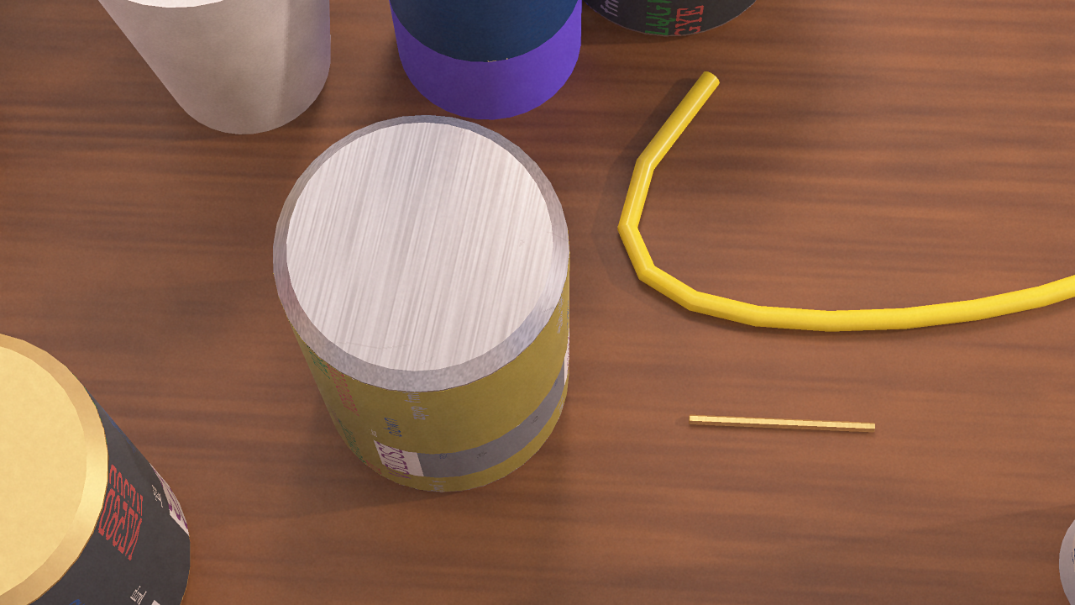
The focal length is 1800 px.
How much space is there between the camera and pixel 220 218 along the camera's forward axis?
0.568m

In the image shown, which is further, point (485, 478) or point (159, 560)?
point (485, 478)

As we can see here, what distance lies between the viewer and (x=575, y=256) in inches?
22.13

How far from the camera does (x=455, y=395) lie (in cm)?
44.4

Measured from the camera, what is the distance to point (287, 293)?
1.456 feet

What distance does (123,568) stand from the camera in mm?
459

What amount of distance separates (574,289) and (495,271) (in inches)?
4.62

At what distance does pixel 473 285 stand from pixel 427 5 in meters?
0.111

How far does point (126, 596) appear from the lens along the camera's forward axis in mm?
472

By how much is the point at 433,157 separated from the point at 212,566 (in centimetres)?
15.4

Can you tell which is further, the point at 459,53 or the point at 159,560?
the point at 459,53

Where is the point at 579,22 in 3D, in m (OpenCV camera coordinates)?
(0.013, -0.088, 0.568)

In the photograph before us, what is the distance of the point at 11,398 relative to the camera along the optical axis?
1.424 ft

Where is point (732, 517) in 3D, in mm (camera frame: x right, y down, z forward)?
(58, 63, 534)

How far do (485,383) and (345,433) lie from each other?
0.085m

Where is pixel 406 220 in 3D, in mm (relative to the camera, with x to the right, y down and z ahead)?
(-33, -20, 448)

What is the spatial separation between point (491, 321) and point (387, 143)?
0.055 meters

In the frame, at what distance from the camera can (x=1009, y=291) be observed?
1.825 ft

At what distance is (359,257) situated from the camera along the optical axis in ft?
1.460

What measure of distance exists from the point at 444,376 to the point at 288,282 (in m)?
0.046

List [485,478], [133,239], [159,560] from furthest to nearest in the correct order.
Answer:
[133,239] → [485,478] → [159,560]

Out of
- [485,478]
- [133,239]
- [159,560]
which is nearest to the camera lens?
[159,560]
